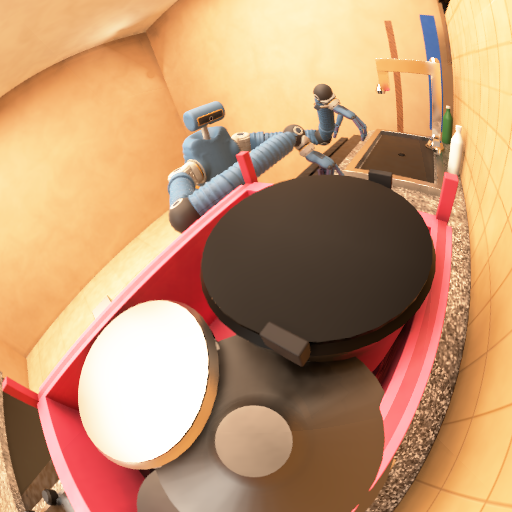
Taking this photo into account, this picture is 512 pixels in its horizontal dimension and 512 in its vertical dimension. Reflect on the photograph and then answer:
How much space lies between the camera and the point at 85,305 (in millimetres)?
2321

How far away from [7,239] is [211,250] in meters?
3.317

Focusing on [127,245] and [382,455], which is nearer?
[382,455]

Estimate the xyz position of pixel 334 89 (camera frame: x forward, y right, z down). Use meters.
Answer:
(1.545, 0.703, -1.491)

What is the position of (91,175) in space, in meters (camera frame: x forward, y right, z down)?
(2.325, -2.209, -1.081)

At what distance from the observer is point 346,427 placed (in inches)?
5.86

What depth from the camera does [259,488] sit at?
120 millimetres

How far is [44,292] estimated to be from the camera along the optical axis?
2.122m

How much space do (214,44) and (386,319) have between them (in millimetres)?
2983

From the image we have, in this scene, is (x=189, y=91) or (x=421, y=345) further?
(x=189, y=91)

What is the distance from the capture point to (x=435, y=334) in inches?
7.16

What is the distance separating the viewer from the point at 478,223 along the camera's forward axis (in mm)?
434

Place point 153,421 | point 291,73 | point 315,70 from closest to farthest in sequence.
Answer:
1. point 153,421
2. point 315,70
3. point 291,73

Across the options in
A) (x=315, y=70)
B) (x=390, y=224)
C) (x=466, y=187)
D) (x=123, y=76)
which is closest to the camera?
(x=390, y=224)

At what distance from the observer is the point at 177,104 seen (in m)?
2.797

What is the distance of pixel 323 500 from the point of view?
0.103 meters

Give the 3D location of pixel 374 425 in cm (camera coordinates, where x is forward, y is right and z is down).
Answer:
(14.4, 10.8, 15.5)

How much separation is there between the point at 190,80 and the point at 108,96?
1174 mm

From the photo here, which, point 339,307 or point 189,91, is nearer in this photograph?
point 339,307

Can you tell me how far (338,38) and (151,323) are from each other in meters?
2.228

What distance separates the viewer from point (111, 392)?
0.692 feet

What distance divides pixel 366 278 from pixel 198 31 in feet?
10.322

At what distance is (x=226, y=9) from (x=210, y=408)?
2.944 m
